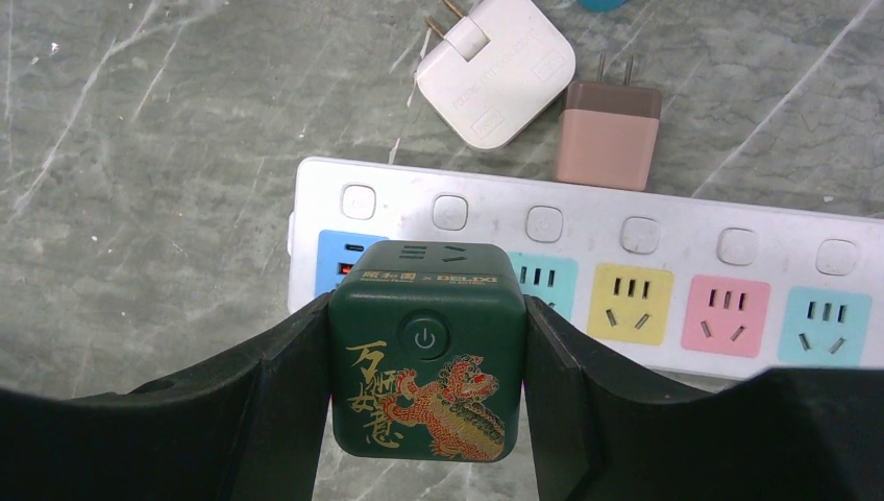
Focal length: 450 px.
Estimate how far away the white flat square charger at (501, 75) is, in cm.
21.0
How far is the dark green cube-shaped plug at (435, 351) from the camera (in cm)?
12.5
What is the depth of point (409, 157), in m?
0.232
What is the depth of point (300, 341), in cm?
10.9
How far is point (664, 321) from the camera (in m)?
0.200
